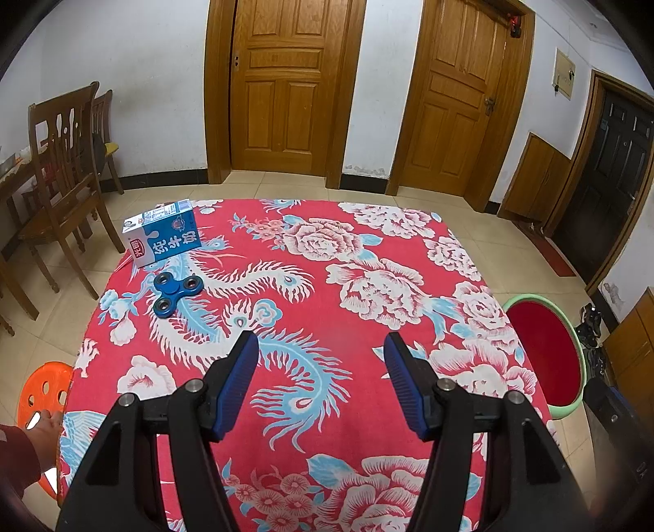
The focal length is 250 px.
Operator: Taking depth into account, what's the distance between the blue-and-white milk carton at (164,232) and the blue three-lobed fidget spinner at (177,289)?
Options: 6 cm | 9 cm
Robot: 9 cm
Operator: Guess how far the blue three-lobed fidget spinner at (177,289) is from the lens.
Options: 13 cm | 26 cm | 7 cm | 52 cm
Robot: 26 cm
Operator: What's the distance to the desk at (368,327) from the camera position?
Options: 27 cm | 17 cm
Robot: 27 cm
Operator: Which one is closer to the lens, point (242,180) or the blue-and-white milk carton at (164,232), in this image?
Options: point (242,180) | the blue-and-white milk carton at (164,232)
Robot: the blue-and-white milk carton at (164,232)
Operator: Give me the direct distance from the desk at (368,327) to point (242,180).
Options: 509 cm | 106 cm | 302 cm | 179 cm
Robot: 179 cm
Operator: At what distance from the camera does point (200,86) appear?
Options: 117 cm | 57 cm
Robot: 117 cm
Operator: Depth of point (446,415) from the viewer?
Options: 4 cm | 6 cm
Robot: 6 cm
